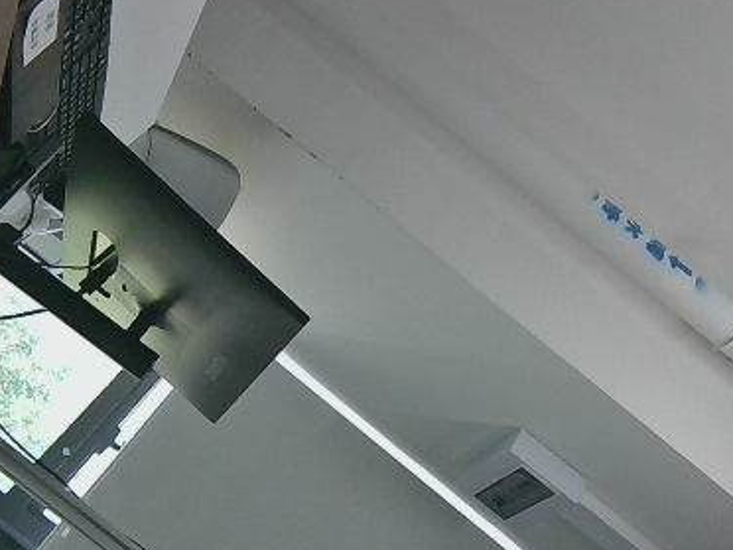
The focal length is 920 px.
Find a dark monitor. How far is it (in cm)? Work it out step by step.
Position in the image: (168, 278)
Opposite edges: (66, 186), (261, 370)
Size in pixels = √((261 - 66)² + (370 - 186)²) = 268 px
True size ≈ 31.5 cm
Distance = focal length · true size / size in pixels = 920 · 31.5 / 268 = 108.1 cm
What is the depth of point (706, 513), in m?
2.415
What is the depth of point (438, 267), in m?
2.342
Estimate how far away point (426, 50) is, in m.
2.430
